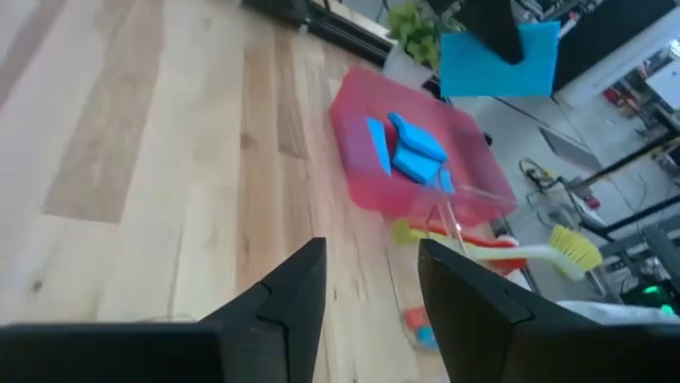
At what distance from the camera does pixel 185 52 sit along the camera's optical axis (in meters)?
0.41

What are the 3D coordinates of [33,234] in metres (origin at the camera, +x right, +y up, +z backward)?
(-0.205, -0.027, -0.230)

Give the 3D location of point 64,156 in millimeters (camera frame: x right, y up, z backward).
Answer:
(-217, 30, -270)

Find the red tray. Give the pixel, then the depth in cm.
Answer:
(466, 160), 61.2 cm

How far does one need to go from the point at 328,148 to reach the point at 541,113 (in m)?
5.08

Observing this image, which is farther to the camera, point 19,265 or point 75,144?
point 75,144

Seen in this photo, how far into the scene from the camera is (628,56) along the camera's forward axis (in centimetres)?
453.1

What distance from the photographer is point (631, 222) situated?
3.06 m

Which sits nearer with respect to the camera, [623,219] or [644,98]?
[623,219]

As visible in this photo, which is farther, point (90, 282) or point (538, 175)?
point (538, 175)

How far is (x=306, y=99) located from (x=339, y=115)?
0.183 ft

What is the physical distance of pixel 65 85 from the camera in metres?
0.31

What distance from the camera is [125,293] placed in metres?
0.24

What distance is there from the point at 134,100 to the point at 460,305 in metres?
0.36

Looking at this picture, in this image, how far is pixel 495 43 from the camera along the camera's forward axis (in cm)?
29.3

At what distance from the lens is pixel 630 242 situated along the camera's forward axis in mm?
2812

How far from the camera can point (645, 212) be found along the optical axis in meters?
2.99

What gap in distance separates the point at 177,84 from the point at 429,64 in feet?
1.26
